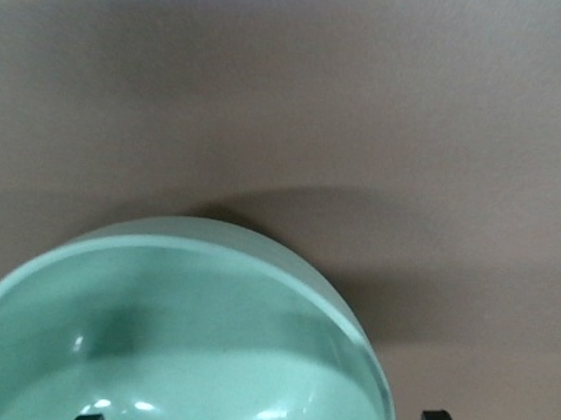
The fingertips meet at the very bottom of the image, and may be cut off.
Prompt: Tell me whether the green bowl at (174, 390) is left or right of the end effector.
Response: Left.

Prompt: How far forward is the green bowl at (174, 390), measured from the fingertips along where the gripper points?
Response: 0.051 meters.

